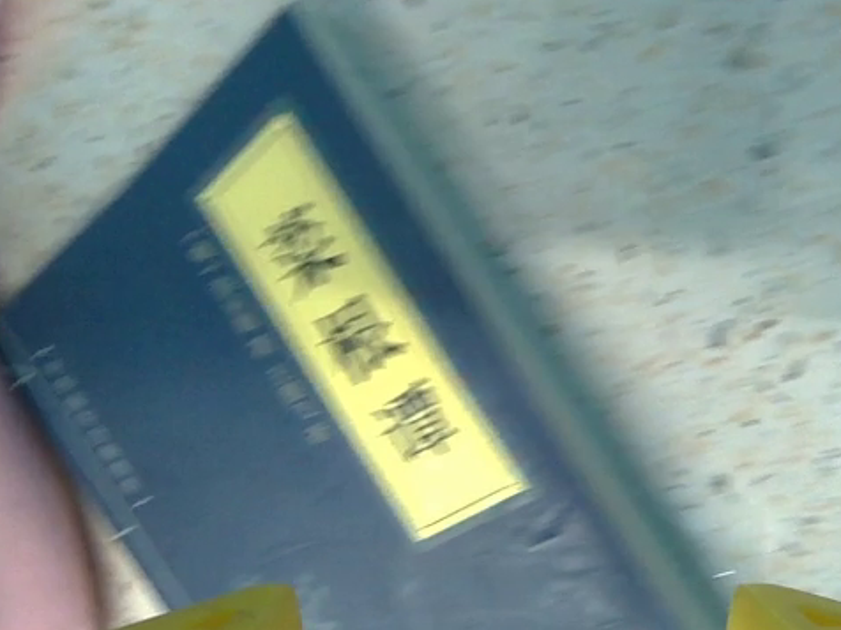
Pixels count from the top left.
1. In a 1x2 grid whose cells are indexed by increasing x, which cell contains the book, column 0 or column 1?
column 0
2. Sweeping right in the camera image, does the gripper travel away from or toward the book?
away from
